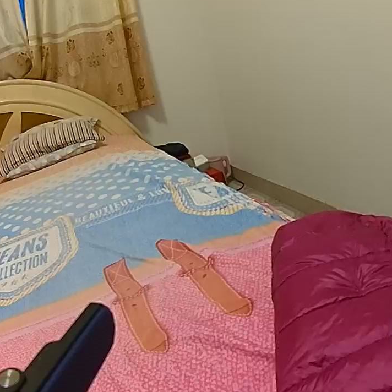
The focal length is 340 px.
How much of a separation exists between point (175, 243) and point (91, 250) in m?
0.20

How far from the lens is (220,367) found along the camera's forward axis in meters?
0.33

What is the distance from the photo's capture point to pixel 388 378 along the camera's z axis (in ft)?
0.66

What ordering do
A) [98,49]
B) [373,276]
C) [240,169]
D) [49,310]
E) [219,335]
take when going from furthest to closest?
[240,169]
[98,49]
[49,310]
[219,335]
[373,276]

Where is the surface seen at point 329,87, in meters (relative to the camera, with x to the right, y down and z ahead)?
(0.597, -0.504, 1.398)

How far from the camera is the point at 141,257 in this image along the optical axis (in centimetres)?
62.5

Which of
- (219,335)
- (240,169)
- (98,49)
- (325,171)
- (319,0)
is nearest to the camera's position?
(219,335)

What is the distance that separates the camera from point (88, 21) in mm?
1803

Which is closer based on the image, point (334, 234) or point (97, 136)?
point (334, 234)

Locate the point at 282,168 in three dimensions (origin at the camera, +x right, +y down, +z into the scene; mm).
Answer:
(514, -168, 1959)

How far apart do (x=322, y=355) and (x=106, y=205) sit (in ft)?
2.55

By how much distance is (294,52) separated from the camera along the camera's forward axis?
151.6 cm

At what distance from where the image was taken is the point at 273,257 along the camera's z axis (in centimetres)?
45.5

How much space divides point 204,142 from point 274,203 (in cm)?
67.1

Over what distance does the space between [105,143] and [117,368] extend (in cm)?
156.8

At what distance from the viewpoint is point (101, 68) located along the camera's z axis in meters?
1.93

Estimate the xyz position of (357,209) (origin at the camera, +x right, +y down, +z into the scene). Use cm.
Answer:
(78.3, 6.0, 151.1)

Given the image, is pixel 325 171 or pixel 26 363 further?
pixel 325 171

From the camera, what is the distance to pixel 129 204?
887 millimetres

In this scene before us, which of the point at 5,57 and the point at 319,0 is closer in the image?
the point at 319,0

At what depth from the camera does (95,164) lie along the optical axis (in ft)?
4.55

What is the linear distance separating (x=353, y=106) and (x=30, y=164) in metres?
1.57

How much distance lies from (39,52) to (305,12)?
148.2 cm
